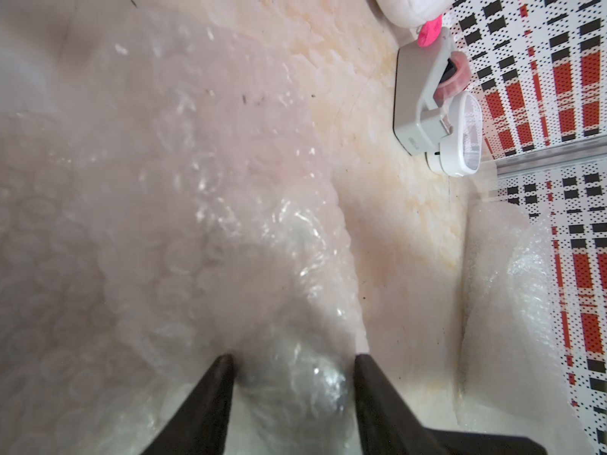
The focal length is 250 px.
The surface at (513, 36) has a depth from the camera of 46cm.
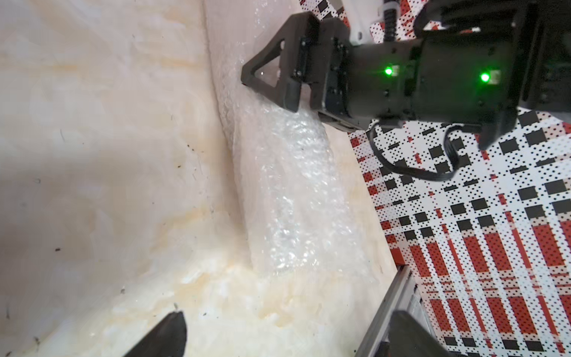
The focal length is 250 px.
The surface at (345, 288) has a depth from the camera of 36cm.
